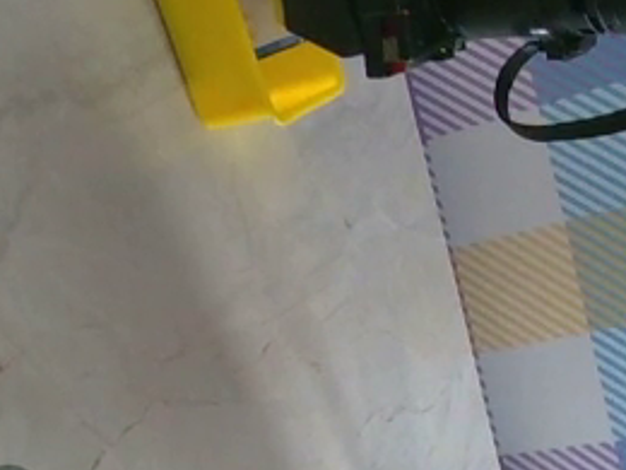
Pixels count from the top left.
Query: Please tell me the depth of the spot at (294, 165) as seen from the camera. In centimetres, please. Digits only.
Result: 52.4
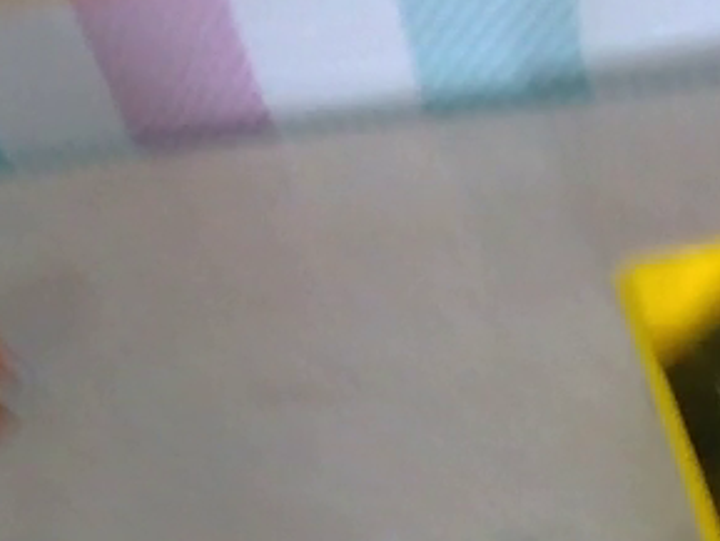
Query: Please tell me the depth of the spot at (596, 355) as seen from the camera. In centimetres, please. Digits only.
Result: 35.1
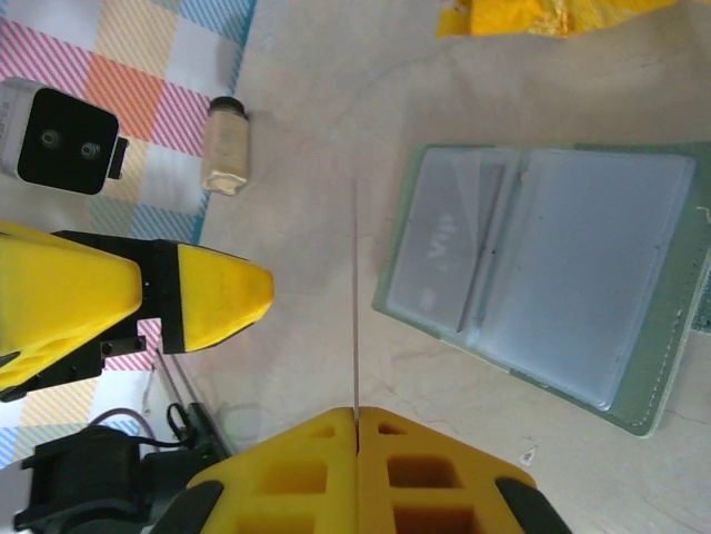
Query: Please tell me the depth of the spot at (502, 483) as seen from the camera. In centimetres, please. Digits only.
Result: 6.1
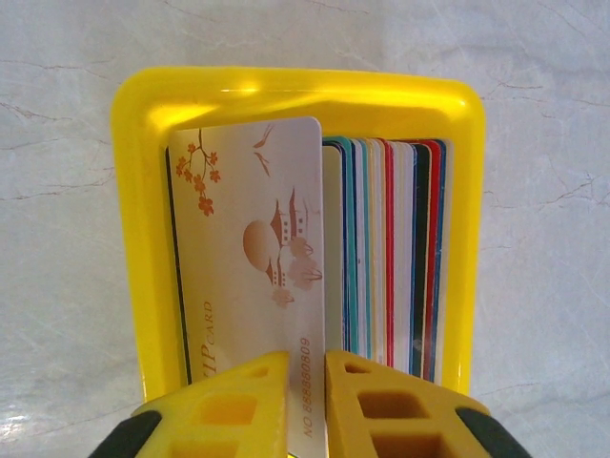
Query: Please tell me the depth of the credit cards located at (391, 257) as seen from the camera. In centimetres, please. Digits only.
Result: 11.6
